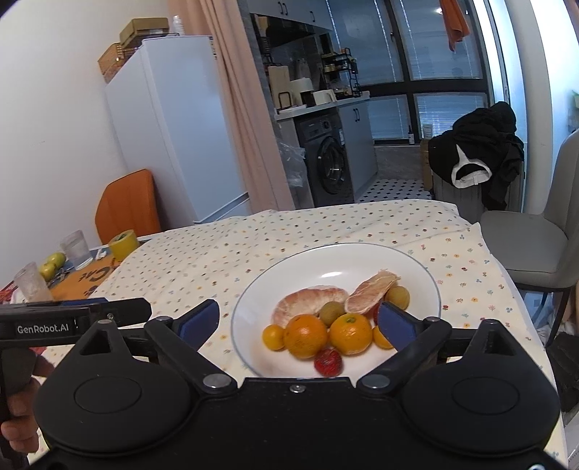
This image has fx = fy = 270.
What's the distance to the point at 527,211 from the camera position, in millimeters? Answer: It's about 871 mm away.
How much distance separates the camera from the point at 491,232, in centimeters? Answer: It's 81.7 cm away.
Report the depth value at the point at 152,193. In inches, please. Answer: About 42.0 in.
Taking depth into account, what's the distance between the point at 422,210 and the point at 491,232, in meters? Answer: Around 0.619 m, point to point.
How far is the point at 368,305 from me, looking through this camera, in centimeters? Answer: Approximately 24.5 cm.
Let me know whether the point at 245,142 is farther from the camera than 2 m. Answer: nope
